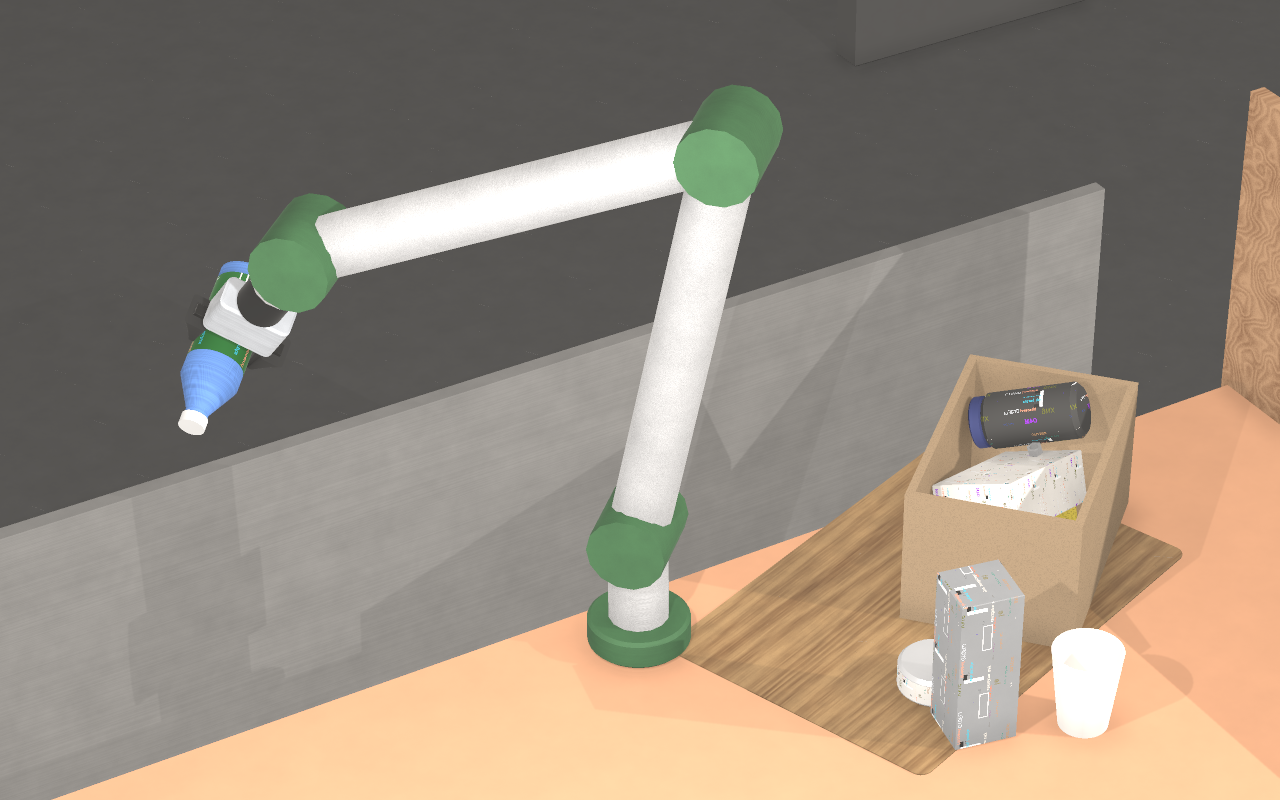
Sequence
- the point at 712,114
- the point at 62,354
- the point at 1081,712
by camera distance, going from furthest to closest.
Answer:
1. the point at 62,354
2. the point at 1081,712
3. the point at 712,114

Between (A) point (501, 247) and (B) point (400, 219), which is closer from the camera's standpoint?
(B) point (400, 219)

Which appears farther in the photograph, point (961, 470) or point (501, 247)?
point (501, 247)

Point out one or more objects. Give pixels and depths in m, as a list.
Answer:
- box (1022, 482): 3.764 m
- jar (1030, 415): 3.865 m

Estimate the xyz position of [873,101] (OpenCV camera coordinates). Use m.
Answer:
(0.451, -0.577, 6.499)

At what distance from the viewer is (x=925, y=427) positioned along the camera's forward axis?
4395mm

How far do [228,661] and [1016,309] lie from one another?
1.14 metres

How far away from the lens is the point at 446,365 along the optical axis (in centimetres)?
573.7

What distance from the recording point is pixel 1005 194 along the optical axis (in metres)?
6.20

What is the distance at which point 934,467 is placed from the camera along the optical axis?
3797 mm

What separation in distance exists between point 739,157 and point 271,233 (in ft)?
1.66

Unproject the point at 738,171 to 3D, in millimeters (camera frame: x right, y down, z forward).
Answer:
(98, -228, 3350)

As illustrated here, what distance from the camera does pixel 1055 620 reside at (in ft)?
12.25

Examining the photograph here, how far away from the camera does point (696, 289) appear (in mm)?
3459

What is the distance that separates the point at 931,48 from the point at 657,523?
3190 mm

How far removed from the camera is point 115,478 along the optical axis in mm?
5468

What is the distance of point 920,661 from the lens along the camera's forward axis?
368.0cm

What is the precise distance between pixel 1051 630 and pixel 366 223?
904 mm
